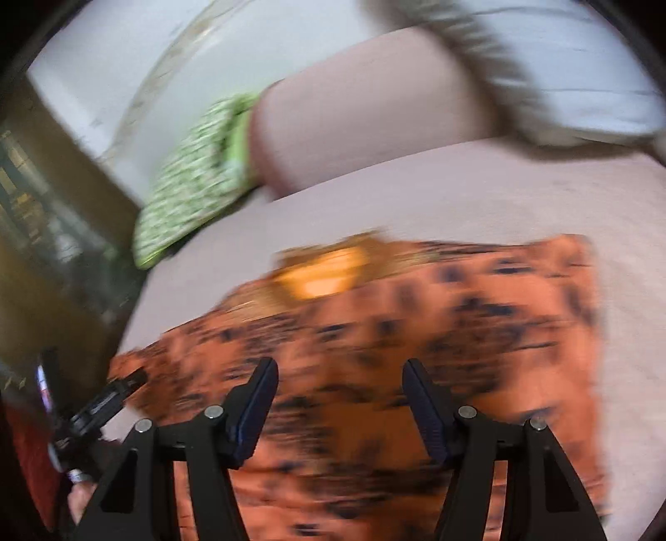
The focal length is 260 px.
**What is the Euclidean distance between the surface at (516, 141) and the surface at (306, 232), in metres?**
Best guess: 0.332 metres.

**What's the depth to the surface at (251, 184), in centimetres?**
53.3 centimetres, roughly.

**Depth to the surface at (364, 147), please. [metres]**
0.396 metres from the camera.

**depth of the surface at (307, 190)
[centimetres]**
Close to 42.6 centimetres.

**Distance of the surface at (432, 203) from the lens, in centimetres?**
25.5 centimetres or so.

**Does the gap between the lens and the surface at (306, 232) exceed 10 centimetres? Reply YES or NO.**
YES

